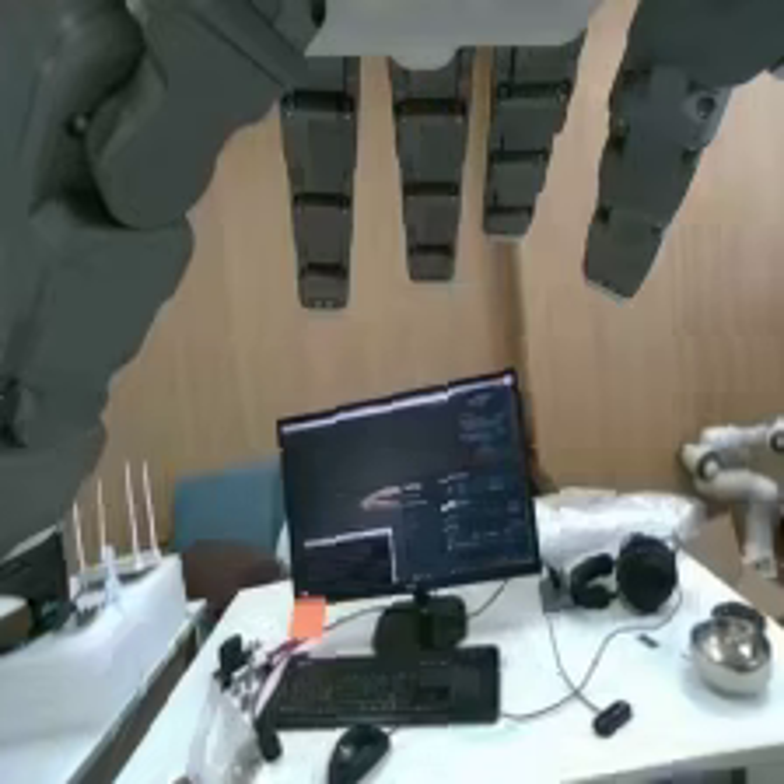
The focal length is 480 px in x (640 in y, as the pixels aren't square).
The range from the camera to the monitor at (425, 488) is 40.8 in.
